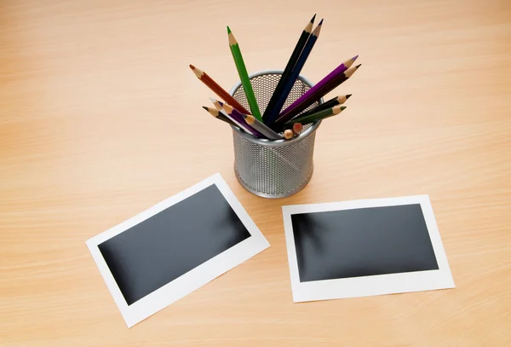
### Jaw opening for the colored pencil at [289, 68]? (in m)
0.007 m

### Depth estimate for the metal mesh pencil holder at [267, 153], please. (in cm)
76.8 cm

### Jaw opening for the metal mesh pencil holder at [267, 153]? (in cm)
7.5 cm

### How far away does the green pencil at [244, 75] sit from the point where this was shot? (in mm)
748 mm

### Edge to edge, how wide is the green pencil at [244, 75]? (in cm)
0.8 cm

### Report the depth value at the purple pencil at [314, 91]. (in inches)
29.4 in

